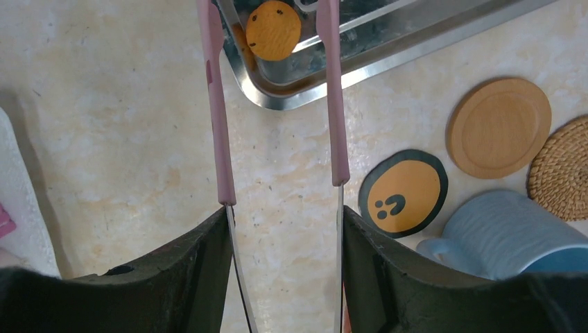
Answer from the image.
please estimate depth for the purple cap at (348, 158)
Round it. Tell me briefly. This photo doesn't show any purple cap.
Give me the depth of the wooden coaster at (499, 126). Roughly is fine. Answer in a sentence. The wooden coaster at (499, 126) has a depth from the camera of 260 mm.
Camera distance of the spot at (16, 125)? Roughly is fine. Answer in a sentence. The z-distance from the camera to the spot at (16, 125) is 250 mm.
Point to a woven coaster. (561, 166)
